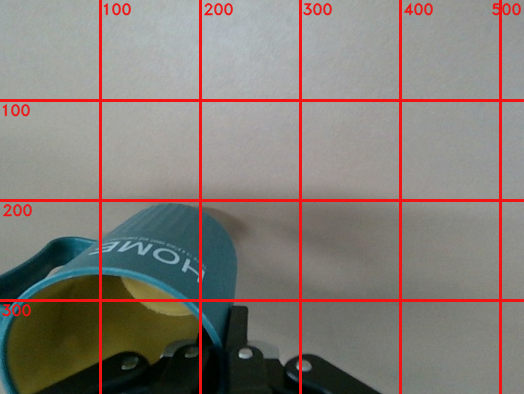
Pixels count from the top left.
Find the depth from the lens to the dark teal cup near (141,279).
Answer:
The dark teal cup near (141,279) sits about 11.4 centimetres away.
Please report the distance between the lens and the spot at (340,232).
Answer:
Around 23.3 centimetres.
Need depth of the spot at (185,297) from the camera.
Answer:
Maybe 11.5 centimetres.
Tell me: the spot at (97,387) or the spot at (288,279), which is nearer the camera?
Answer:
the spot at (97,387)
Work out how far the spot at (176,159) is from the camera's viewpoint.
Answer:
22.8 centimetres from the camera.
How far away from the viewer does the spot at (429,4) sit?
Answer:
Roughly 20.4 centimetres.
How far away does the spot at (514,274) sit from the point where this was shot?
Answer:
It's roughly 23.2 centimetres from the lens.
